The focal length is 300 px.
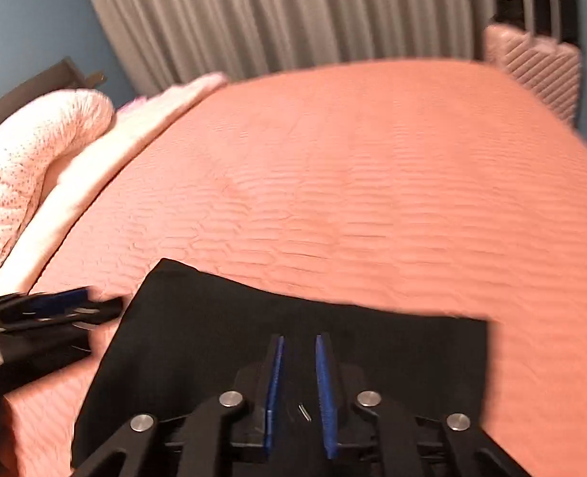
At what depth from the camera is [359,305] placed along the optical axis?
247mm

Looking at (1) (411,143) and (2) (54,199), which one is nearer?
(1) (411,143)

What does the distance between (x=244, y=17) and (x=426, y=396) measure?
1714mm

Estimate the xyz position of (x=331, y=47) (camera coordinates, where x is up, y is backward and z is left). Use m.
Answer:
(0.959, -1.240, -0.184)

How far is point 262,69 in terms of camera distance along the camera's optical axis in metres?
1.450

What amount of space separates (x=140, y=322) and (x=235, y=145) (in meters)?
0.402

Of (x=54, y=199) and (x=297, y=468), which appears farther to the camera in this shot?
(x=54, y=199)

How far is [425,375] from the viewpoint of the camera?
0.595 ft

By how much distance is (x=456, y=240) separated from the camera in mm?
267

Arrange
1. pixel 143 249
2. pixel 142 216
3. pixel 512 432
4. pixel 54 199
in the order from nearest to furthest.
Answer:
pixel 512 432 < pixel 143 249 < pixel 142 216 < pixel 54 199

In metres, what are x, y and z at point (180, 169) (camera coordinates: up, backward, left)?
(0.142, -0.555, 0.226)

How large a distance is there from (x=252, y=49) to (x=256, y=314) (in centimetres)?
159.8

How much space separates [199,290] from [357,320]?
6.18 inches

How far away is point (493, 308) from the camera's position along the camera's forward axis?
0.672ft

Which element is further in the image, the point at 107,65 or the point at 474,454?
the point at 107,65

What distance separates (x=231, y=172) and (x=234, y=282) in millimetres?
253

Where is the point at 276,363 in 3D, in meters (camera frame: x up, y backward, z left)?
(-0.043, -0.096, 0.006)

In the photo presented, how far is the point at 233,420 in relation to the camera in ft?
0.227

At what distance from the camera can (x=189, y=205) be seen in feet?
1.453

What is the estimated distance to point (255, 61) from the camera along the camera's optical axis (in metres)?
1.428

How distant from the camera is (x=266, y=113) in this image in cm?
66.2

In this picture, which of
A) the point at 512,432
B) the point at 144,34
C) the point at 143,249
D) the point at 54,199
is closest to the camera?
the point at 512,432

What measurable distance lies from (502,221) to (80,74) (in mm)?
2117
